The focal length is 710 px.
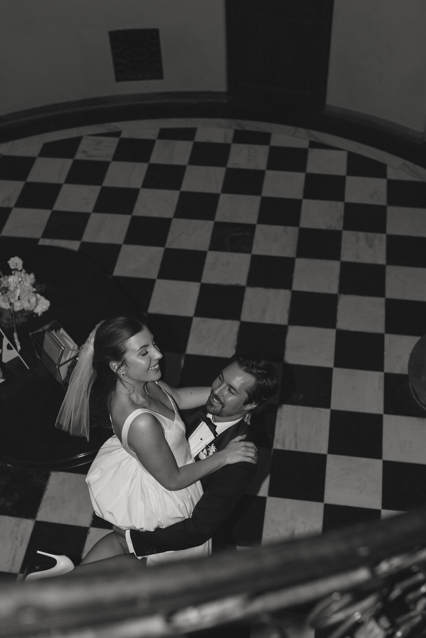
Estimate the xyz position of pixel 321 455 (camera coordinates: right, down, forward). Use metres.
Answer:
(0.72, 0.91, 4.68)

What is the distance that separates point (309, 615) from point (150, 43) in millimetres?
6902

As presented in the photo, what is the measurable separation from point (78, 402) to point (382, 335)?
2.61 meters

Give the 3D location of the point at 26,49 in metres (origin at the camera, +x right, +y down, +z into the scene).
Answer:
(-1.86, -2.68, 7.12)

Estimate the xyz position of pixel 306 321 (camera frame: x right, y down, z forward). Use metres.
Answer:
(0.72, 0.02, 5.45)

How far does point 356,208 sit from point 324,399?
2.10 metres

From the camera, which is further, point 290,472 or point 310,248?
point 310,248

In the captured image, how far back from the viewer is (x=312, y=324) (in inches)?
214

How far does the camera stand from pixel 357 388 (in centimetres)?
502

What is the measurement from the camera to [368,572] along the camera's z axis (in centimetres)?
123

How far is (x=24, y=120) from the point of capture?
7.43m

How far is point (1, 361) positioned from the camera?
4232 millimetres

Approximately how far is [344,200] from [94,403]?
3713 mm

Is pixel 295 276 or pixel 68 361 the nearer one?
pixel 68 361

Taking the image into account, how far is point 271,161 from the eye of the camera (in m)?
6.79

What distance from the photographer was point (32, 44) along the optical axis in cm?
711

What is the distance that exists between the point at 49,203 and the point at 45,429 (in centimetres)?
315

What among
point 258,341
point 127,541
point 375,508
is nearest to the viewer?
point 127,541

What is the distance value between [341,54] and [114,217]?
108 inches

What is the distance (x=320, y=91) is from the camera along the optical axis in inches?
285

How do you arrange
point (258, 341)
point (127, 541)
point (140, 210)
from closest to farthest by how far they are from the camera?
point (127, 541) < point (258, 341) < point (140, 210)

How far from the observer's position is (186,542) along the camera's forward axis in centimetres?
340

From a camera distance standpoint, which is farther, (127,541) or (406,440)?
(406,440)
